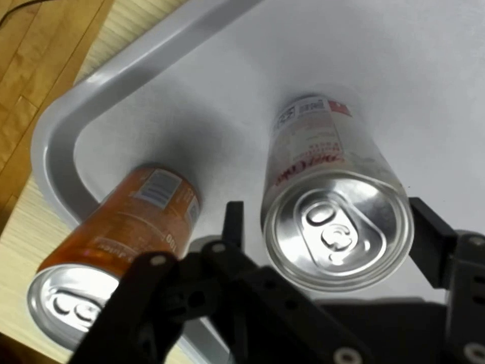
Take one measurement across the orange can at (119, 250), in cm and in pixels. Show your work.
True span ≈ 11.1 cm
Opposite edges: (41, 330), (188, 181)
Span in pixels = √((188 − 41)² + (330 − 181)²) = 209 px
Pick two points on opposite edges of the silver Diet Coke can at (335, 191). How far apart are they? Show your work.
True span ≈ 5.2 cm
Opposite edges: (260, 211), (395, 176)
Span in pixels = √((395 − 260)² + (211 − 176)²) = 139 px
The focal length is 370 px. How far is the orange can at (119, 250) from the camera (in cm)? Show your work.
Depth = focal length × true span / span in pixels = 370 × 11.1 / 209 = 19.7 cm
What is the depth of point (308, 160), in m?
0.141
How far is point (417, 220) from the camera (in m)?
0.144
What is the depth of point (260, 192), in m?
0.248
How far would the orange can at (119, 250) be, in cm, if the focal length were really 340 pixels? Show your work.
Depth = focal length × true span / span in pixels = 340 × 11.1 / 209 = 18.1 cm
